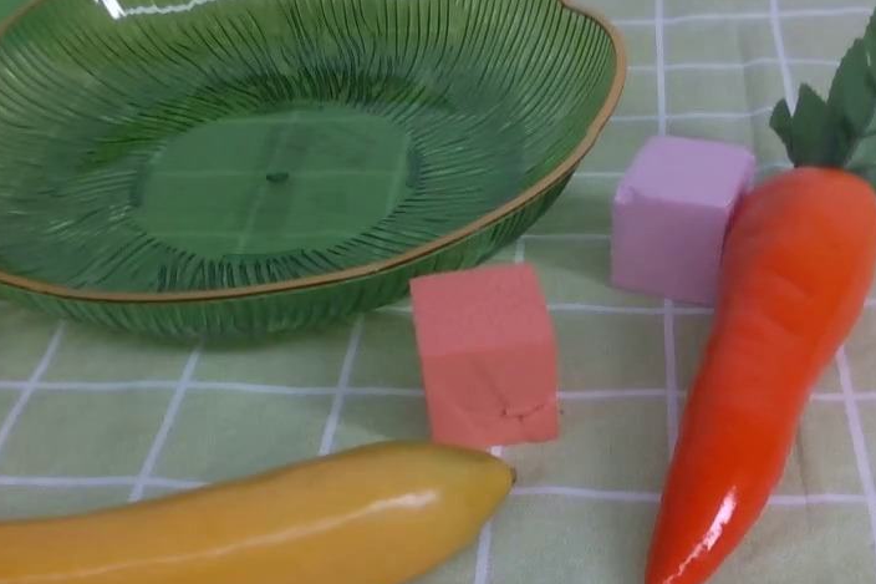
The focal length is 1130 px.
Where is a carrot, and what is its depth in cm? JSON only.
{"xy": [804, 235], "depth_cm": 30.9}
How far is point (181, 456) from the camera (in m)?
0.320
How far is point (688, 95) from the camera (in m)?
0.448
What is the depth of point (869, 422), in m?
0.309
